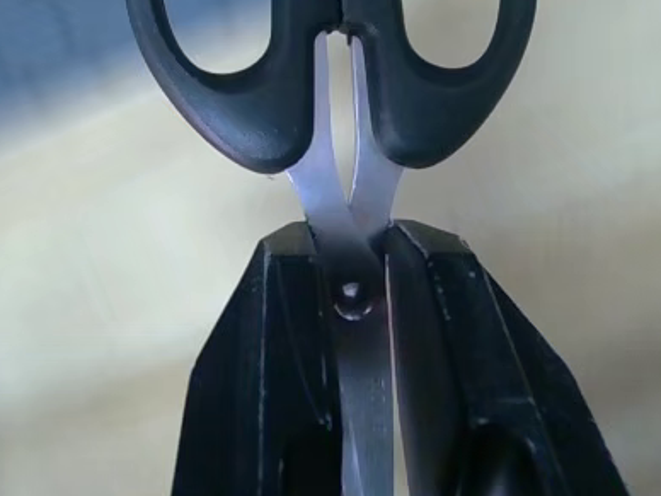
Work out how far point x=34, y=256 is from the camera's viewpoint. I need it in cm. 23.3 centimetres.
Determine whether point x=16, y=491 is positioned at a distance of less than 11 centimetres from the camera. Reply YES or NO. NO.
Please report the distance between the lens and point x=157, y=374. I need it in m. 0.208 metres.
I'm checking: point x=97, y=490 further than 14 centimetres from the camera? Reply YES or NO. YES.
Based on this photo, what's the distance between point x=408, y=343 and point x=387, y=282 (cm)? 1.4 centimetres.
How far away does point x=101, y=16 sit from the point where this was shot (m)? 0.204 metres.
